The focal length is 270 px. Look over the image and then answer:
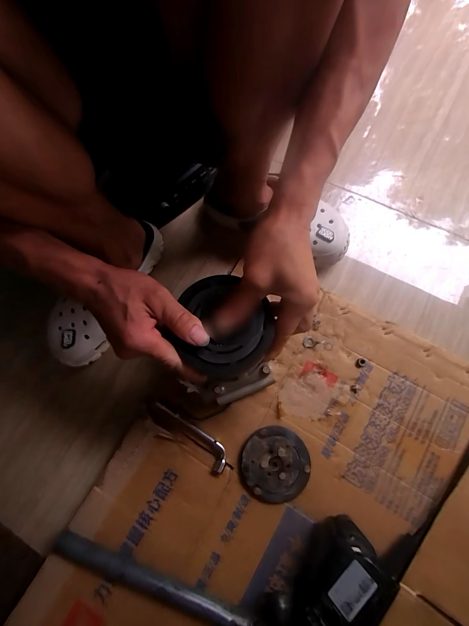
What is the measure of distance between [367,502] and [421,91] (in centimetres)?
80.8

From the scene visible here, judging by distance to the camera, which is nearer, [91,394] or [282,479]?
[282,479]

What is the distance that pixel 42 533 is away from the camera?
1.286ft

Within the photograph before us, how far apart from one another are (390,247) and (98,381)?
22.66 inches

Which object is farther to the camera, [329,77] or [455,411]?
[455,411]

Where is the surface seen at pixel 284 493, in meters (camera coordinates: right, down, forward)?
(0.073, 0.262, 0.396)

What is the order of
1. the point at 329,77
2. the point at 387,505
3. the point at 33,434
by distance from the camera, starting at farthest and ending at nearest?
the point at 33,434 → the point at 387,505 → the point at 329,77

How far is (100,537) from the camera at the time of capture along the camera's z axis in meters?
0.381

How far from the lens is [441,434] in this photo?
1.347 ft

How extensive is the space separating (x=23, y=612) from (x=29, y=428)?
22.6cm

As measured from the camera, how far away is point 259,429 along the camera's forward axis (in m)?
0.416

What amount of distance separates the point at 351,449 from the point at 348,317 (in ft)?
0.675

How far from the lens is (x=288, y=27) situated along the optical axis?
187 millimetres

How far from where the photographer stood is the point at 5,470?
16.50 inches

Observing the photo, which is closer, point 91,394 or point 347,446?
point 347,446

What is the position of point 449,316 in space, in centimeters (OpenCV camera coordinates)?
(37.5, 0.5, 47.4)

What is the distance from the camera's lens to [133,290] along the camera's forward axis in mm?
256

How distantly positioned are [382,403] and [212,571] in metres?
0.344

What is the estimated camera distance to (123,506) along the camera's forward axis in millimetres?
394

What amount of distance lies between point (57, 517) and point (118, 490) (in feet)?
0.326

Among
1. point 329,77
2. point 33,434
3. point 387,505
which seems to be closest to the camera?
point 329,77

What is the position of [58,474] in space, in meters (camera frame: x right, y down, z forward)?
(-0.270, 0.248, 0.417)

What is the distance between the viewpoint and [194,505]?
0.398 metres
